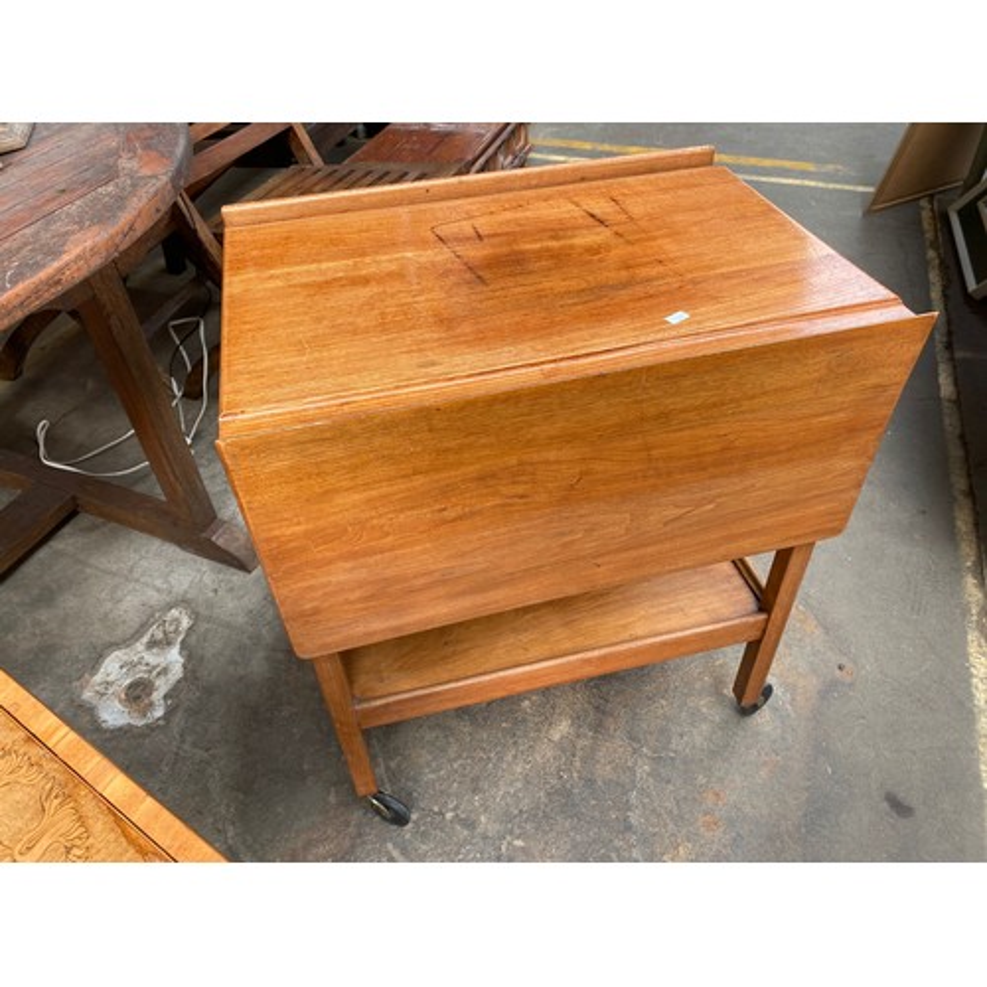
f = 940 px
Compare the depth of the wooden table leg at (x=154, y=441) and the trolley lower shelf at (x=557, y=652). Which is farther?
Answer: The wooden table leg.
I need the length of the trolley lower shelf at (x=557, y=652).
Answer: 59.3 cm.
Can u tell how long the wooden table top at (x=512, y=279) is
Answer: 66.0 cm.
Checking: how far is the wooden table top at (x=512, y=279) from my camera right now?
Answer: 95.6 cm.
